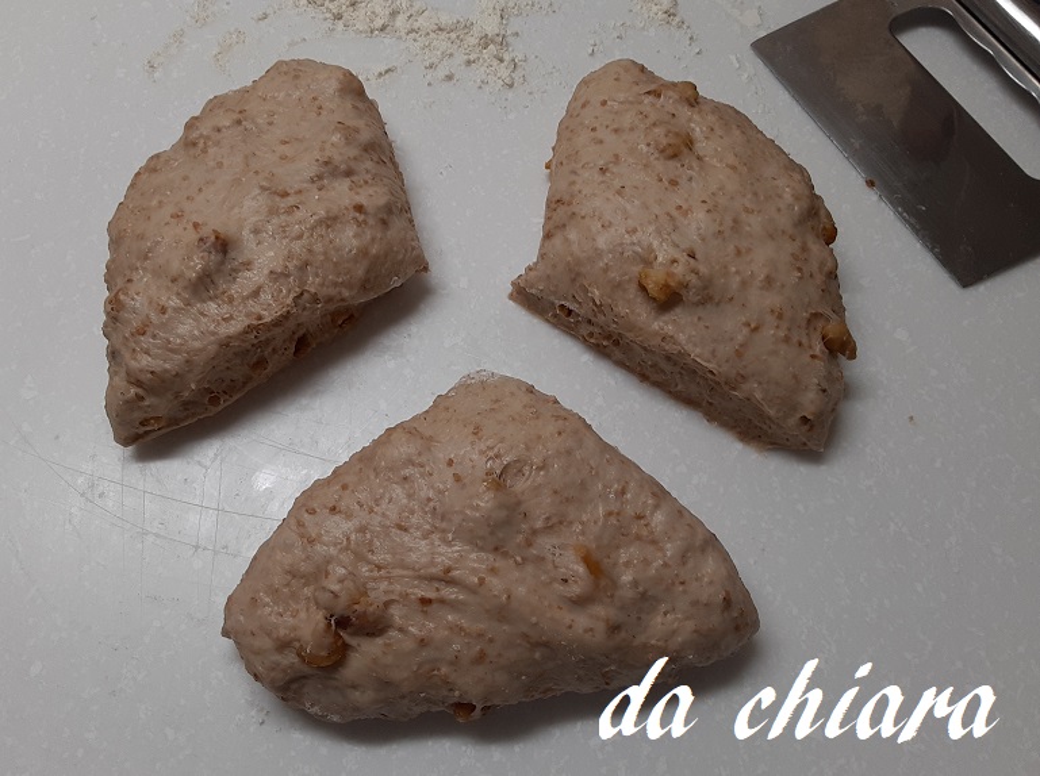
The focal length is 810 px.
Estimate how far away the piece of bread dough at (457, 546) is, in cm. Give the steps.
Opposite edges: (224, 607), (756, 607)
Real span ≈ 16.1 cm
Span in pixels = 756 - 224 = 532 px
Depth = focal length × real span / span in pixels = 810 × 16.1 / 532 = 24.5 cm
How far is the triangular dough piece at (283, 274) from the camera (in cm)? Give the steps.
Opposite edges: (102, 333), (388, 135)
Real span ≈ 12.6 cm
Span in pixels = √((388 - 102)² + (333 - 135)²) = 348 px
Depth = focal length × real span / span in pixels = 810 × 12.6 / 348 = 29.3 cm
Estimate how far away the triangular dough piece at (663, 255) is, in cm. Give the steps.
Opposite edges: (545, 164), (854, 346)
Real span ≈ 13.0 cm
Span in pixels = √((854 - 545)² + (346 - 164)²) = 359 px
Depth = focal length × real span / span in pixels = 810 × 13.0 / 359 = 29.3 cm
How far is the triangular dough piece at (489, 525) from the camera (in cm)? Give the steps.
Opposite edges: (225, 606), (758, 609)
Real span ≈ 16.1 cm
Span in pixels = √((758 - 225)² + (609 - 606)²) = 533 px
Depth = focal length × real span / span in pixels = 810 × 16.1 / 533 = 24.5 cm
